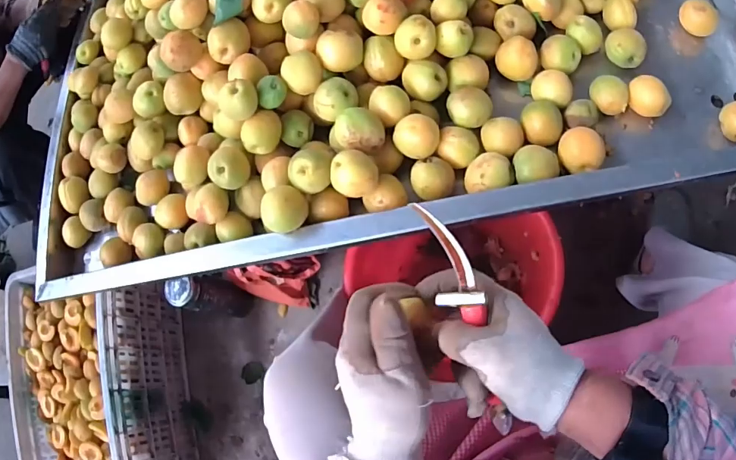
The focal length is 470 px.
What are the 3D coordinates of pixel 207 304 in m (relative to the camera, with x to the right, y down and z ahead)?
(-0.288, 0.132, 0.792)

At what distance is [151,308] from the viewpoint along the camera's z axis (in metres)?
0.891

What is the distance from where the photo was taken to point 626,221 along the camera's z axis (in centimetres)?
81.0

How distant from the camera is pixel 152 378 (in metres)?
0.822

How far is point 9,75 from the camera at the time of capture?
0.629 meters

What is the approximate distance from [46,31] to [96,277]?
510 mm

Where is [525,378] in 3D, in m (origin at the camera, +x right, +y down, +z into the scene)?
(0.099, 0.094, 0.271)

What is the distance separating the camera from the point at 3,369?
812mm

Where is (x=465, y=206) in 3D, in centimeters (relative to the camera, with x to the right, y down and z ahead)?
(9.0, -2.2, 42.7)

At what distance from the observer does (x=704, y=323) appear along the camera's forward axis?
1.230ft

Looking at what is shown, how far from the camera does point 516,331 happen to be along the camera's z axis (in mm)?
287

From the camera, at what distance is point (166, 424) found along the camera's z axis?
818 millimetres

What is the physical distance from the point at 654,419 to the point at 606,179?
0.241m

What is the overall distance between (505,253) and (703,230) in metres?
0.420

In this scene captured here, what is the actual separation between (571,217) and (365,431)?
682mm

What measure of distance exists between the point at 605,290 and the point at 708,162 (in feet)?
1.570

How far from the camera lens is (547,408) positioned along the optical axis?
0.271 meters
